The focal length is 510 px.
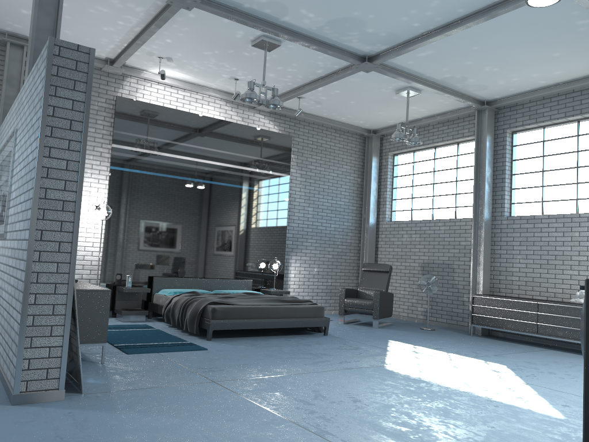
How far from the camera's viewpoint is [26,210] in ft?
12.1

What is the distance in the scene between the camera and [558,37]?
6.33 metres

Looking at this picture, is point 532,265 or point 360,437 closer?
point 360,437

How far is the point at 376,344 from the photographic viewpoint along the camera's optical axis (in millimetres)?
6854

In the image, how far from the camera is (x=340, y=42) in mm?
6850

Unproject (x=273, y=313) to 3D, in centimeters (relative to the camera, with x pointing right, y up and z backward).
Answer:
(-28, -125, -692)

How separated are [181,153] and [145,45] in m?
1.94

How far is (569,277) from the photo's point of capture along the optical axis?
766cm

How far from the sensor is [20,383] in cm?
338

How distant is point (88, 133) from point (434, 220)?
6.35 m

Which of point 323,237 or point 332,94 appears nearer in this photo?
point 332,94

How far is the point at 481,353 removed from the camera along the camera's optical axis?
21.6 feet

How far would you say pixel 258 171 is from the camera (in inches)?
376

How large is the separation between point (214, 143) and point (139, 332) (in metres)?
3.76

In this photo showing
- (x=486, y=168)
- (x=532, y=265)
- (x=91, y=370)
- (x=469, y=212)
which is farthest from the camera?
(x=469, y=212)

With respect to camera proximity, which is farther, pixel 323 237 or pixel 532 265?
pixel 323 237

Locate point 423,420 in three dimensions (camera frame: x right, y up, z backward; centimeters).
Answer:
(89, -138, -353)

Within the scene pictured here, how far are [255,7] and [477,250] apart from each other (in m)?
5.45

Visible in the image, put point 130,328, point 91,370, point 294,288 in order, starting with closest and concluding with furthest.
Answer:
point 91,370 → point 130,328 → point 294,288

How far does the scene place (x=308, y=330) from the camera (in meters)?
7.90

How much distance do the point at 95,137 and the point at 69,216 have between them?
488 centimetres

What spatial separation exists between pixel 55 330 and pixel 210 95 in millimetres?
6444

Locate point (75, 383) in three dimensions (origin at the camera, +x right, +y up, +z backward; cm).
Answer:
(-167, -123, -389)
